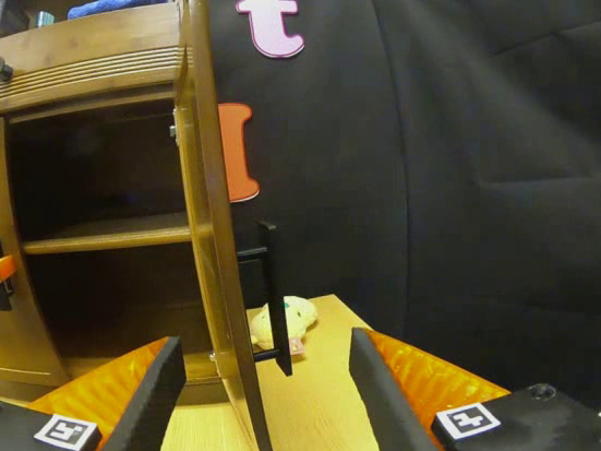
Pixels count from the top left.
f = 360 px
Less than 100 centimetres from the camera: is that where pixel (x=130, y=319) is? Write 1 for yes and 0 for no. -> 1
Less than 30 centimetres from the camera: is that where pixel (x=168, y=240) is? Write 1 for yes and 0 for no. -> 0
Less than 3 centimetres from the camera: is that where pixel (x=28, y=418) is? Write 1 for yes and 0 for no. -> 0
Less than 200 centimetres from the camera: is that where pixel (x=238, y=40) is? Write 1 for yes and 0 for no. -> 1
Less than 33 centimetres from the camera: is that where pixel (x=448, y=43) is? Write 1 for yes and 0 for no. -> 0
Less than 230 centimetres from the camera: is that where pixel (x=403, y=218) is? Write 1 for yes and 0 for no. -> 1
Please tell me the depth of pixel (x=363, y=214) as seen from the camera. No need to be exact. -> I'd estimate 105 centimetres.
